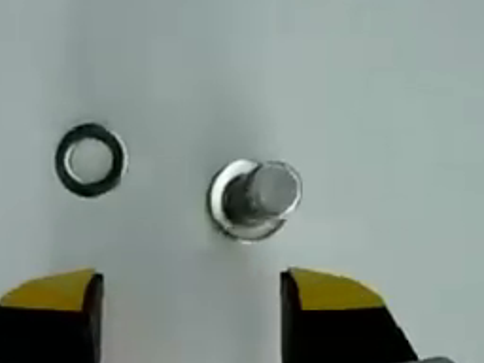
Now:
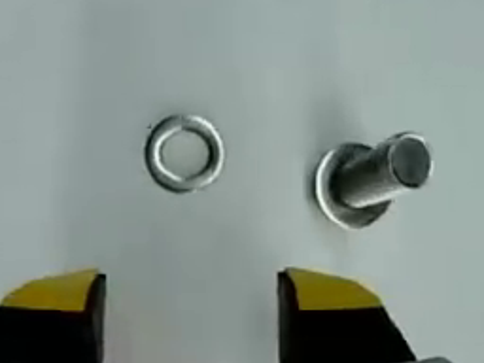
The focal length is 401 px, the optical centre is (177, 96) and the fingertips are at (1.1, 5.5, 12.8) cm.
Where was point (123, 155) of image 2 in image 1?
[38, 161]
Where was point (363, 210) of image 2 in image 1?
[253, 225]
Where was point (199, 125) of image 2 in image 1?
[106, 134]
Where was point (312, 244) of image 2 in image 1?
[212, 253]
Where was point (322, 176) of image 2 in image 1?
[217, 189]
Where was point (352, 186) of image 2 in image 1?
[239, 201]
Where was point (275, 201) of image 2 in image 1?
[176, 208]
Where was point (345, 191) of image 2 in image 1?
[234, 206]
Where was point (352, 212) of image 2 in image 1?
[242, 226]
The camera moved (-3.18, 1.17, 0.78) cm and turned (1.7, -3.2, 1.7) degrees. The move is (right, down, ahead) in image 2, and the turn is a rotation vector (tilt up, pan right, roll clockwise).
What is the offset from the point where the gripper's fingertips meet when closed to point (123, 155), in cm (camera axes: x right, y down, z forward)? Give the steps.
In image 1: (38, 161)
Lens distortion: too large to triangulate
Depth ≈ 18.3 cm
Right of the camera = (x − centre x) × depth ÷ focal length = (123 − 177) × 18.3 ÷ 401 = -2.5 cm
Down from the camera = (y − centre y) × depth ÷ focal length = (155 − 96) × 18.3 ÷ 401 = 2.7 cm
Offset = (right, down, depth) − fingertips = (-2.5, 2.7, 18.3) − (1.1, 5.5, 12.8) = (-3.6, -2.8, 5.5) cm
Between the fingers? no
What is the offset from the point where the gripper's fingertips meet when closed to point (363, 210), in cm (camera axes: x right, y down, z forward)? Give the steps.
In image 1: (253, 225)
Lens distortion: too large to triangulate
Depth ≈ 15.5 cm
Right of the camera ≈ 8.0 cm
Down from the camera ≈ 5.0 cm
Offset = (right, down, depth) − fingertips = (8.0, 5.0, 15.5) − (1.1, 5.5, 12.8) = (6.9, -0.5, 2.7) cm
Between the fingers? no
